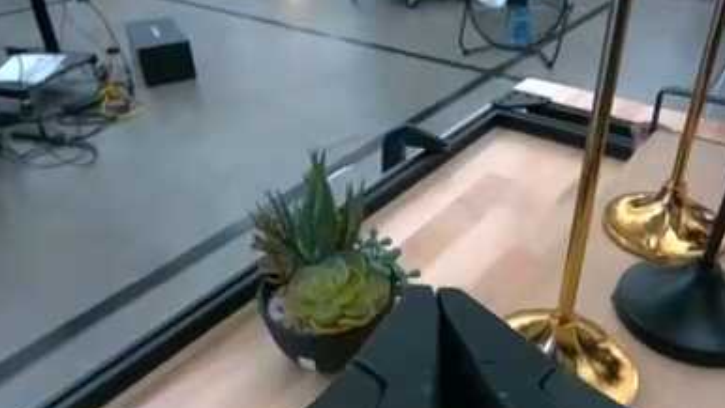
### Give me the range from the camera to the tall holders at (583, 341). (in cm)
The camera is 25 cm from the tall holders at (583, 341).

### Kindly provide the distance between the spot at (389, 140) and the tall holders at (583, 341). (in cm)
Close to 50 cm.

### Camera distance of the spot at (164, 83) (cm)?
It's 324 cm away.

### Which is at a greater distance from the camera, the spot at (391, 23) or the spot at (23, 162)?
The spot at (391, 23), I'd say.

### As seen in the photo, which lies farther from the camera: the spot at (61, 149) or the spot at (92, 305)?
It would be the spot at (61, 149).

